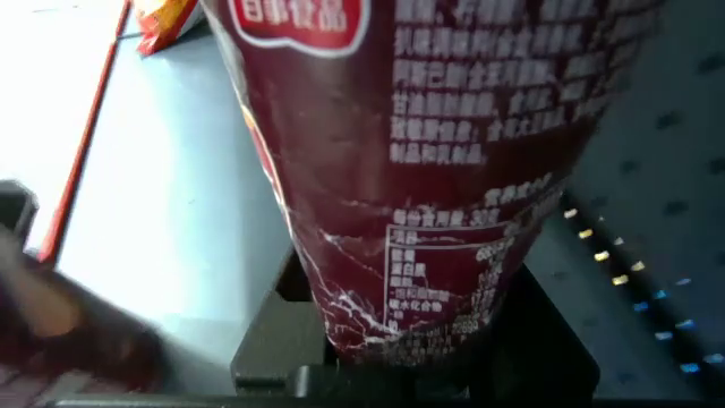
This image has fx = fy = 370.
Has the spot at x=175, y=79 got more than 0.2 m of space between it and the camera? Yes.
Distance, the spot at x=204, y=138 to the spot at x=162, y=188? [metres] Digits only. 0.060
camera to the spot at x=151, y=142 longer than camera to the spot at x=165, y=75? No.
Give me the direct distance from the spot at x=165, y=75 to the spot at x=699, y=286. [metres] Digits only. 0.444
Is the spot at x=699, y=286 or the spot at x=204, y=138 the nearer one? spot at x=699, y=286
